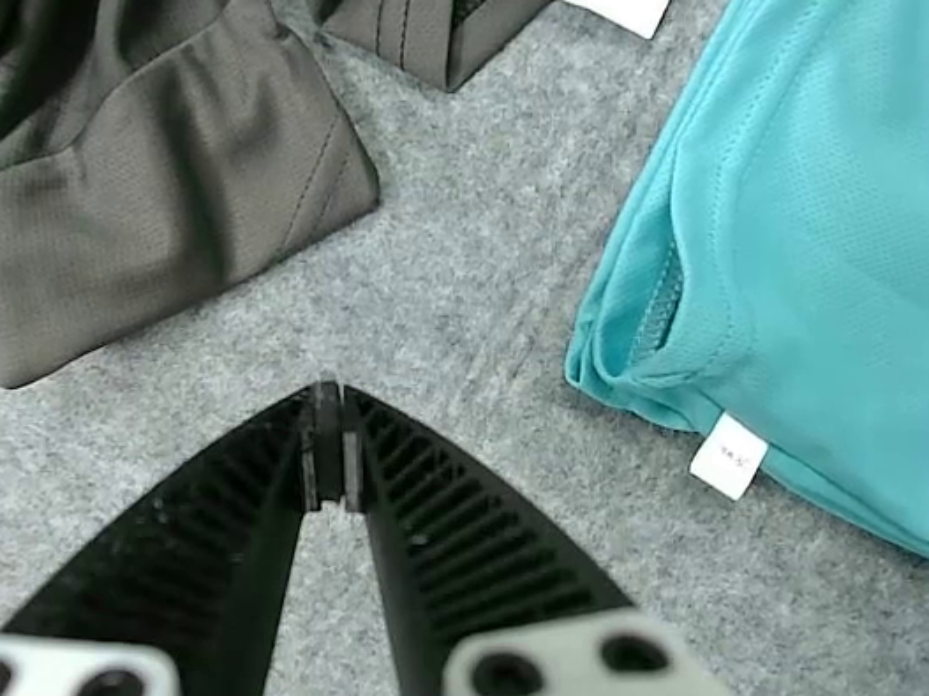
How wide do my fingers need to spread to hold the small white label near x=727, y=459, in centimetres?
The small white label near x=727, y=459: about 1.3 centimetres.
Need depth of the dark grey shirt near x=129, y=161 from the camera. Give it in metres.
Looks like 0.180 metres.
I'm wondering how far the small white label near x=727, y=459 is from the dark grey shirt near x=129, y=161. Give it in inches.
My estimate is 6.1 inches.
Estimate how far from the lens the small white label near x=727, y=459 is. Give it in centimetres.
About 19.0 centimetres from the camera.
